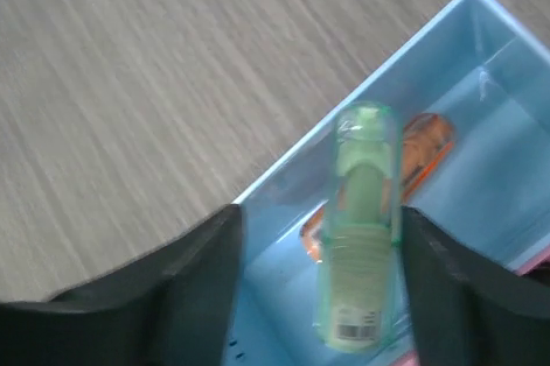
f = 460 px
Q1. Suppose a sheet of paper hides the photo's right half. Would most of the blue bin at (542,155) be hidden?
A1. Yes.

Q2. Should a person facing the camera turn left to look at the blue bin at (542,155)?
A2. Yes.

